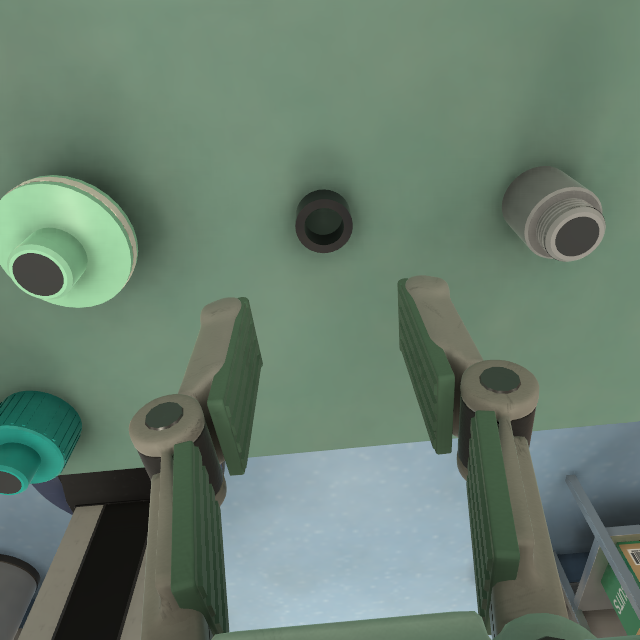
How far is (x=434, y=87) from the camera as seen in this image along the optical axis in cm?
19.3

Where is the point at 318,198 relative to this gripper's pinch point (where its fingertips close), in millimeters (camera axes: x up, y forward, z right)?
(58, 69, -3)

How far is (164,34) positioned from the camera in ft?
0.592

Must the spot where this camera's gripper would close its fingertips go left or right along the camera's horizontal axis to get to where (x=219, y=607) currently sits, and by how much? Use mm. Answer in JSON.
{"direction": "left", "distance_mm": 19}

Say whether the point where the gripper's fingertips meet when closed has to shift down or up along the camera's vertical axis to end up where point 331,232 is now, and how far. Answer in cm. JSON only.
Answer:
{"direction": "up", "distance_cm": 4.8}

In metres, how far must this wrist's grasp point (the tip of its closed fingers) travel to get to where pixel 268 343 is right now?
0.125

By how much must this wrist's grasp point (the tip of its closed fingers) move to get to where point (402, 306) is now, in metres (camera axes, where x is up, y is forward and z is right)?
(0.012, -0.001, 0.020)

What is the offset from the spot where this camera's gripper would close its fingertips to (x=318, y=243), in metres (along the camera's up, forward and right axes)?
(0.041, 0.079, -0.003)

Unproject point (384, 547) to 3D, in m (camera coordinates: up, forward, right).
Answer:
(-0.775, 1.701, 0.220)

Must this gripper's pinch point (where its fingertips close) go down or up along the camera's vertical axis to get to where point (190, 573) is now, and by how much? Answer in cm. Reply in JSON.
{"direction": "down", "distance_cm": 2.9}

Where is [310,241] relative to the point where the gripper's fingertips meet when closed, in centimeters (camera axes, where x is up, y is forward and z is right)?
(4.2, 7.7, -0.7)

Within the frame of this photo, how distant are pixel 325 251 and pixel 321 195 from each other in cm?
2.4

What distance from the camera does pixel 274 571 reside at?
176.2 cm

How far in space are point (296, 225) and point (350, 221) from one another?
23mm

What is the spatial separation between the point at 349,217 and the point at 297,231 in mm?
23

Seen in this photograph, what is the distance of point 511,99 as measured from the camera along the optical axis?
0.196m

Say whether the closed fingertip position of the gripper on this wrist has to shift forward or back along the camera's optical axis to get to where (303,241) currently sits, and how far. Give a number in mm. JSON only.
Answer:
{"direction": "forward", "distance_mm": 77}

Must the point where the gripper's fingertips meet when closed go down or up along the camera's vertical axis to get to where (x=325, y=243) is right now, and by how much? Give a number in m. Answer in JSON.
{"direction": "up", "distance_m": 0.041}

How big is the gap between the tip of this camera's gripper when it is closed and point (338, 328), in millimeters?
117

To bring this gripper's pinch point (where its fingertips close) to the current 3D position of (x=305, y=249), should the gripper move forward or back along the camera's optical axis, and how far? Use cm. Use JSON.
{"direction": "forward", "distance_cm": 9.3}
